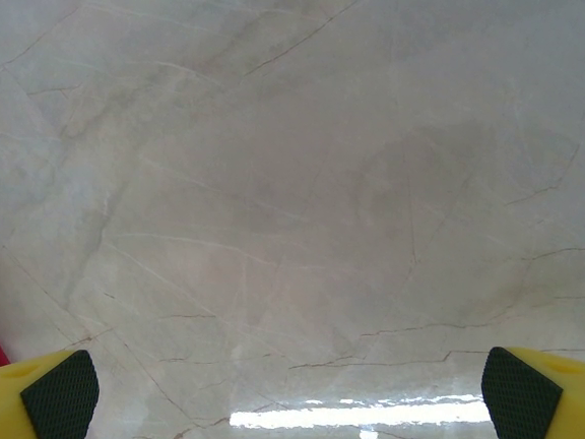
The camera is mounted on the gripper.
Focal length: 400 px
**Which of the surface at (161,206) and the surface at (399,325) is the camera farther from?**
The surface at (161,206) is the more distant one.

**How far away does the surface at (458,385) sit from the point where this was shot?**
About 11.8 centimeters.

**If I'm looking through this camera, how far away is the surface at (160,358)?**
About 15.2 centimeters from the camera.

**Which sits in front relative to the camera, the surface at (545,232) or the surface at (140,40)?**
The surface at (545,232), by the look of it.

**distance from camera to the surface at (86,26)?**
14.4 centimeters from the camera.

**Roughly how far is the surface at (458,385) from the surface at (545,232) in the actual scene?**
5.0 centimeters

